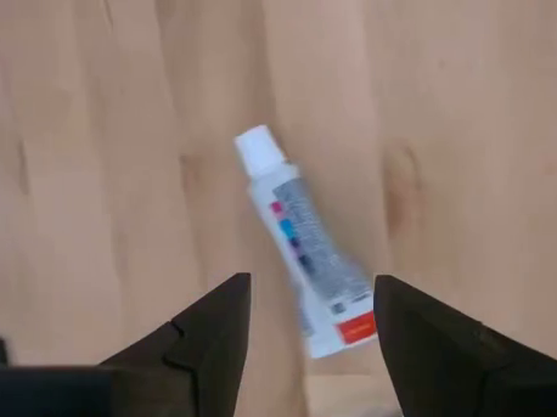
Along the gripper's pointing direction, the white toothpaste tube at x=304, y=258 lies ahead of the fingertips by 2 inches.
